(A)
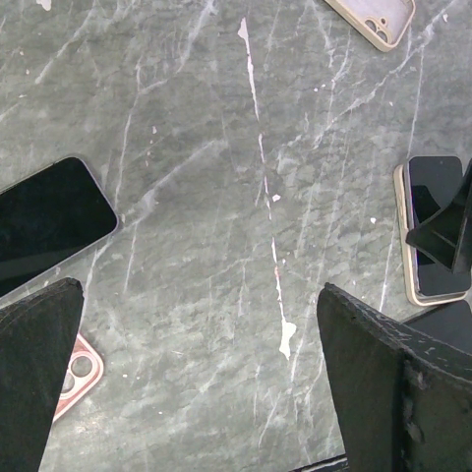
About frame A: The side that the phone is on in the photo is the left.
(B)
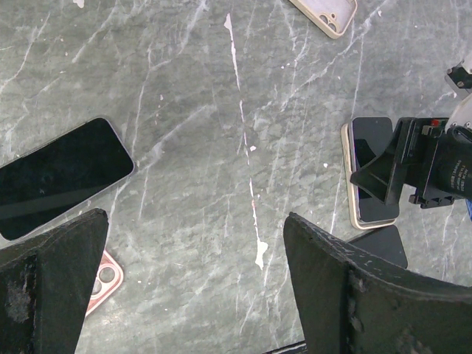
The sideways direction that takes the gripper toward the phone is left.
